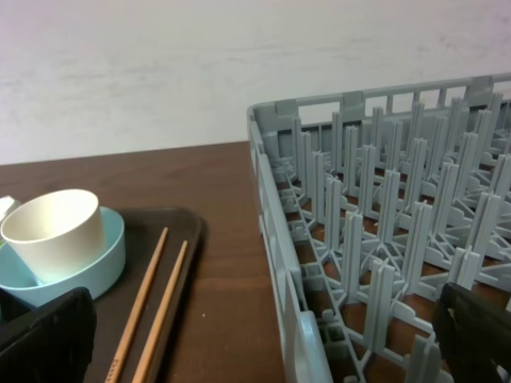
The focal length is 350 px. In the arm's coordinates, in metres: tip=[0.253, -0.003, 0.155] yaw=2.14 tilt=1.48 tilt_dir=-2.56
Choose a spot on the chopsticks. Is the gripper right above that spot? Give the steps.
Chopsticks: at (142, 297)
Going straight down, the gripper lands: below the image
Offset right in the image ≈ -0.129 m
Offset up in the image ≈ 0.163 m
Image right, in the arm's axes = (cos(yaw), sin(yaw)) = (cos(2.14), sin(2.14)) = (-0.539, 0.842)
Image up, in the arm's axes = (-sin(yaw), cos(yaw)) = (-0.842, -0.539)
Move = offset right × image right + offset up × image up = -0.129 × (-0.539, 0.842) + 0.163 × (-0.842, -0.539) = (-0.068, -0.196) m
Target = tip + move = (0.253, -0.003) + (-0.068, -0.196) = (0.185, -0.199) m
Length of the move = √((-0.068)² + (-0.196)²) = 0.207 m
Lined up (within 0.02 m)? 0.207 ≥ 0.02, so no
